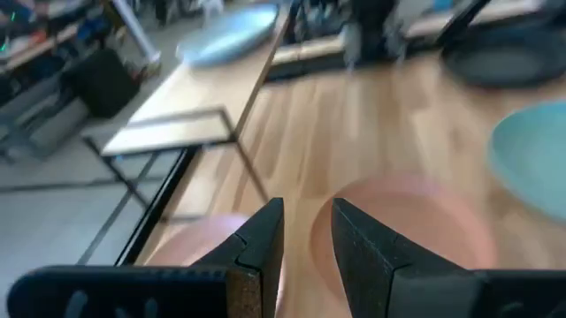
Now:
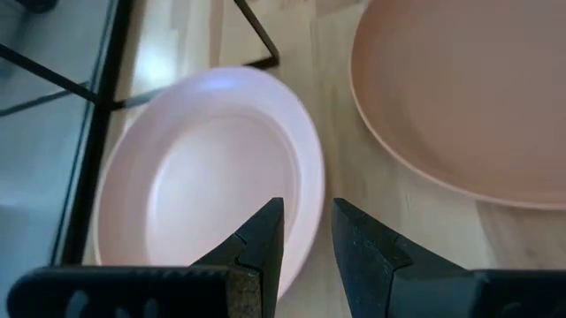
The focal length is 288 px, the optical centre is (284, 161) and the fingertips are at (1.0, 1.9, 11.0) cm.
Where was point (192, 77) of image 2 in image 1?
[221, 215]
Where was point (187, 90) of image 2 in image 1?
[215, 222]
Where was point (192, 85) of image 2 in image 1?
[219, 220]
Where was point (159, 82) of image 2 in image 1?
[197, 210]
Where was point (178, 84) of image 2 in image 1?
[211, 217]
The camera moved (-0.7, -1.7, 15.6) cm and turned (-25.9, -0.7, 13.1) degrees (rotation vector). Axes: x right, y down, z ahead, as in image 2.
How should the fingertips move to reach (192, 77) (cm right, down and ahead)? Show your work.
In image 1: (221, 215)
Lens distortion: small
Without the rotation = (221, 215) rotated by (25.9, 0.7, -13.1) degrees = (223, 96)
Shift in x = 223 - 192 = 31 px
Pixels from centre = 223 - 284 = -61 px
Depth = (focal length * move right - pixels from centre * move ahead) / shift = (288 * (-0.7) - (-61) * 15.6) / 31 = (-201.6 - (-951.6)) / 31 = 750 / 31 = 24.2 cm
Right of the camera: about -7.8 cm
Down from the camera: about -7.2 cm
From the fingertips = (right, down, depth) - fingertips = (-7.8, -7.2, 24.2) - (1.0, 1.9, 11.0) = (-8.8, -9.1, 13.2) cm
Between the fingers? no
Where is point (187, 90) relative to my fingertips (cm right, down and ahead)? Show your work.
In image 1: (215, 222)
Lens distortion: small
Without the rotation = (215, 222) rotated by (25.9, 0.7, -13.1) degrees = (219, 105)
Shift in x = 219 - 187 = 32 px
Pixels from centre = 219 - 284 = -65 px
Depth = (focal length * move right - pixels from centre * move ahead) / shift = (288 * (-0.7) - (-65) * 15.6) / 32 = (-201.6 - (-1014)) / 32 = 812.4 / 32 = 25.4 cm
Right of the camera = (x - centre x) * depth / focal length = (187 - 284) * 25.4 / 288 = -8.6 cm
Down from the camera = (y - centre y) * depth / focal length = (90 - 161) * 25.4 / 288 = -6.3 cm
From the fingertips = (right, down, depth) - fingertips = (-8.6, -6.3, 25.4) - (1.0, 1.9, 11.0) = (-9.6, -8.2, 14.4) cm
Between the fingers? no
